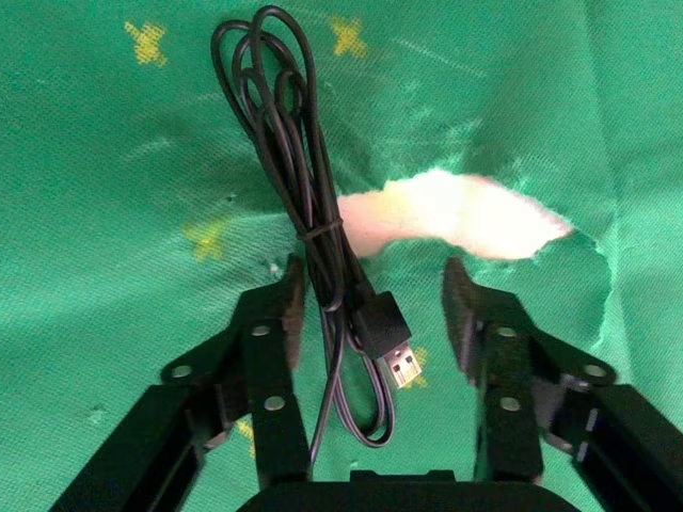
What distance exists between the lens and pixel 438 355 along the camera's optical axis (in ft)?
0.586

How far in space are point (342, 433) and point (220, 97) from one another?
0.423 ft

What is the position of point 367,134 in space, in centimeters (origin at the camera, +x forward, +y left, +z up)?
(16.6, -0.9, 4.3)

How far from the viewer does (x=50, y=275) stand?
0.507 ft

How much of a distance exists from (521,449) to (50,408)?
0.154 metres

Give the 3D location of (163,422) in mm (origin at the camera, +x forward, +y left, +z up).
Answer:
(87, 33, -31)

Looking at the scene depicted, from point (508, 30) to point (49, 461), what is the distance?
8.84 inches

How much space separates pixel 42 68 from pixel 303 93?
8.3cm

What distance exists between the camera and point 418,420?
18.0 centimetres

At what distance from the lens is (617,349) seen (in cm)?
19.2

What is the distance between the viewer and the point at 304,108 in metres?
0.156

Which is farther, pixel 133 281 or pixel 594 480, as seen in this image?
pixel 133 281

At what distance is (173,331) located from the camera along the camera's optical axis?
16.3cm

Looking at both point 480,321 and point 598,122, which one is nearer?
point 480,321

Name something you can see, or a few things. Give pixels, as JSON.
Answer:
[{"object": "mouse cable", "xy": [299, 181]}]

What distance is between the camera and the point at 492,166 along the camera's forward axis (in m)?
0.174

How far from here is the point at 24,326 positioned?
0.507 feet

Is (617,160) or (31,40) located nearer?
(31,40)
